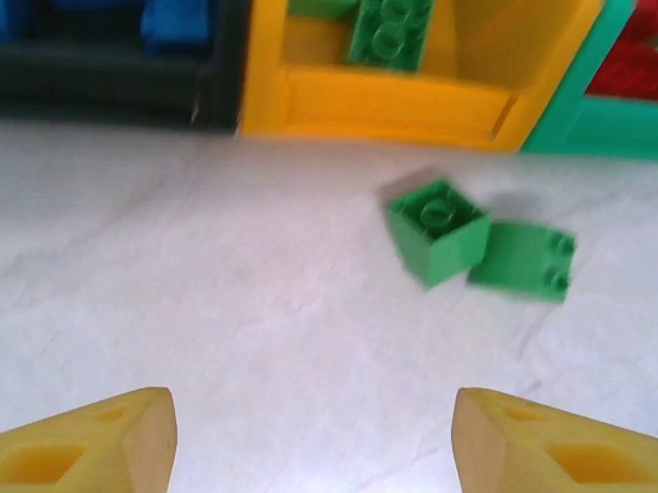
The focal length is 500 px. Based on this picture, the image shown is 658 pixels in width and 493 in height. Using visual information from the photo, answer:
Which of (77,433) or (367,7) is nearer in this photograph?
(77,433)

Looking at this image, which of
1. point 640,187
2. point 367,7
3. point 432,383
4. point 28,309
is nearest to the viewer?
point 28,309

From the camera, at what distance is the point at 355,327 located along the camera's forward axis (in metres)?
0.222

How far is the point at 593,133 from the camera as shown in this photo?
219mm

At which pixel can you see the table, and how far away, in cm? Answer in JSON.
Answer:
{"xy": [164, 289], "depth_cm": 20.0}

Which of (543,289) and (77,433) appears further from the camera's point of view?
(543,289)

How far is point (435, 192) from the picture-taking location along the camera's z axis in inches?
8.85

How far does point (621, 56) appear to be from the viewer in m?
0.248

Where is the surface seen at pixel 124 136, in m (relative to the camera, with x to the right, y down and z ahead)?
(-0.083, -0.045, 0.199)

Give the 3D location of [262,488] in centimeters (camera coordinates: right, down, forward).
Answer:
(-2.7, 9.8, 20.5)

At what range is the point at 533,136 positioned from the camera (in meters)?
0.212

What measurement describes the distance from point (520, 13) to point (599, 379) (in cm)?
18.1

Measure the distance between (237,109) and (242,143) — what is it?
4.0 cm

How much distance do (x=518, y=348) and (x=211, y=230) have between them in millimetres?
155

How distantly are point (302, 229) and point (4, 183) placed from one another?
118 millimetres

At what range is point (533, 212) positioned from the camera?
254 mm

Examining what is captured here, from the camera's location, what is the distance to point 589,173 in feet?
0.874

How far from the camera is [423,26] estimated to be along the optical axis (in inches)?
8.49
